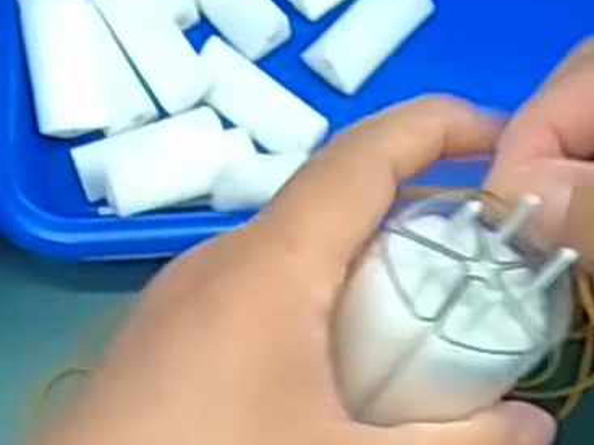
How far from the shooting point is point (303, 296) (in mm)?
211

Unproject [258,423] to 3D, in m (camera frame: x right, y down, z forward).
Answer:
(-0.007, 0.037, 0.200)

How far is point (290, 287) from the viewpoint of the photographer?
8.26 inches

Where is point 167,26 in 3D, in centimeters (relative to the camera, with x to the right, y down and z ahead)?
(-4.1, -6.2, 34.1)

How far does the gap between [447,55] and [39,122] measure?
136mm

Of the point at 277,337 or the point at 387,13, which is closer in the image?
the point at 277,337

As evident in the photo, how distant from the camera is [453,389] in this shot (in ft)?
0.715

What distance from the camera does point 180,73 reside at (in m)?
0.338

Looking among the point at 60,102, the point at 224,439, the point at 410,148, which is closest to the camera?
the point at 224,439

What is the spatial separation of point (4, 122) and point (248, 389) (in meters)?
0.150

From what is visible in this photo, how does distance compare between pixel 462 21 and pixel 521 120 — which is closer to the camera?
pixel 521 120

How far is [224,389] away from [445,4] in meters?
0.210

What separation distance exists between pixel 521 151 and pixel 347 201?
4.1 cm

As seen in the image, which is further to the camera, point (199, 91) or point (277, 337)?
point (199, 91)

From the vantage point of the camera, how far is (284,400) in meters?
0.203

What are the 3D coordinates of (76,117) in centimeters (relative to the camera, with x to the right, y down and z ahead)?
(-6.7, -3.2, 32.9)

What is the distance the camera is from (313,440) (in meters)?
0.201

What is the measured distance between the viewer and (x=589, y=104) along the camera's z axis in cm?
23.1

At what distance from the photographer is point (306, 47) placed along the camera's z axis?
0.355 m

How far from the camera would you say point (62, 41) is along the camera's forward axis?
33.0 centimetres

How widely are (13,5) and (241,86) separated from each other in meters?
0.074

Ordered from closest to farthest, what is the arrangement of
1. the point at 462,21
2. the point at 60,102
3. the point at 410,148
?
the point at 410,148, the point at 60,102, the point at 462,21

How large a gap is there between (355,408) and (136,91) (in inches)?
5.88
